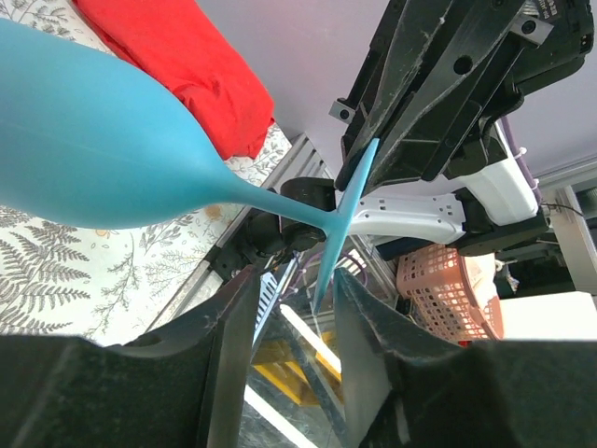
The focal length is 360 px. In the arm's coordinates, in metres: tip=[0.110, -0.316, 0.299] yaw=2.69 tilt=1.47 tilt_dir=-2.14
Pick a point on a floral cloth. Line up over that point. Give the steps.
Floral cloth: at (98, 284)
Going straight down, the gripper lands at: (41, 359)
Offset right in the picture ~ 0.026 m
Offset up in the picture ~ 0.077 m
Picture right, in the arm's axes = (cos(yaw), sin(yaw)) = (cos(2.69), sin(2.69)) = (-0.900, 0.436)
Picture up, in the arm's axes = (-sin(yaw), cos(yaw)) = (-0.436, -0.900)
Move = offset right * picture right + offset up * picture up = 0.026 * (-0.900, 0.436) + 0.077 * (-0.436, -0.900) = (-0.057, -0.058) m
New position = tip + move = (0.110, -0.316) + (-0.057, -0.058) = (0.053, -0.374) m
Distance to move = sqrt((-0.057)**2 + (-0.058)**2) = 0.081 m
Lined up already (within 0.02 m)? 0.081 >= 0.02, so no
